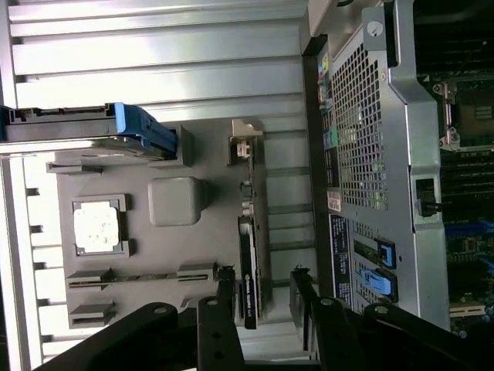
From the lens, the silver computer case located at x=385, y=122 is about 179 mm away.
